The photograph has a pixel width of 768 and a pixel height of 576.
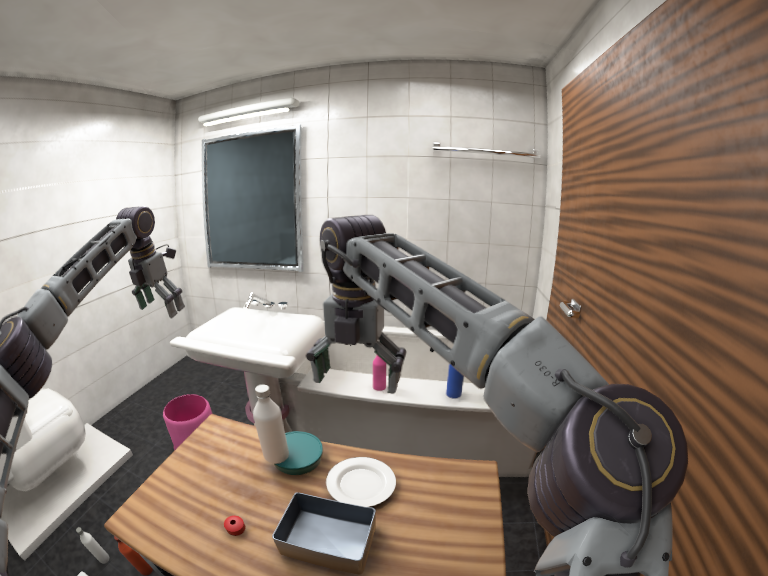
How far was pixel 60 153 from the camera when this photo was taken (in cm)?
138.8

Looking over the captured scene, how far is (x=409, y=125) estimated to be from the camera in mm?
2173

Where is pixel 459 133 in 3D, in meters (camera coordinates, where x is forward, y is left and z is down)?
(2.126, -0.527, -1.078)

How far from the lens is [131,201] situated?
2.16 m

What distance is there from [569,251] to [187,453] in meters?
1.88

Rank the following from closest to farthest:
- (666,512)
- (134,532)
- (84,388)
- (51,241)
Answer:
(666,512), (134,532), (51,241), (84,388)

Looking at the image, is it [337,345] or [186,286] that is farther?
[186,286]

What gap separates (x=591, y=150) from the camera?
1.21 metres

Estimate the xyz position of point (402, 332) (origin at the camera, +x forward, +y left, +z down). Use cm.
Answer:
(237.9, -13.2, 31.9)

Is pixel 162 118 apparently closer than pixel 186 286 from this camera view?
Yes

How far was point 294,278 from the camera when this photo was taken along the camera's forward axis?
2.67 metres

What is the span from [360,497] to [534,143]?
2.31 meters

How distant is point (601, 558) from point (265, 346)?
4.740 ft

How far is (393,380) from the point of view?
49.5 cm

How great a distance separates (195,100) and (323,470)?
10.227 feet

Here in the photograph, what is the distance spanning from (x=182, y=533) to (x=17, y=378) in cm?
56.5

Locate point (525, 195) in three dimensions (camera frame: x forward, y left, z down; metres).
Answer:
(2.159, -1.000, -0.654)

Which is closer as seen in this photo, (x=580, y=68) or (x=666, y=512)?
(x=666, y=512)

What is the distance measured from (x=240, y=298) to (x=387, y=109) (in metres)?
2.02

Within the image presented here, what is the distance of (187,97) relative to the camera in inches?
93.86

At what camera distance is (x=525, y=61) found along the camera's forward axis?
1.81m

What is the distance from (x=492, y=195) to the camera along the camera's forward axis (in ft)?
7.24

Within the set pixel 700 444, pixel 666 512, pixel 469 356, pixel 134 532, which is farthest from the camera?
pixel 134 532
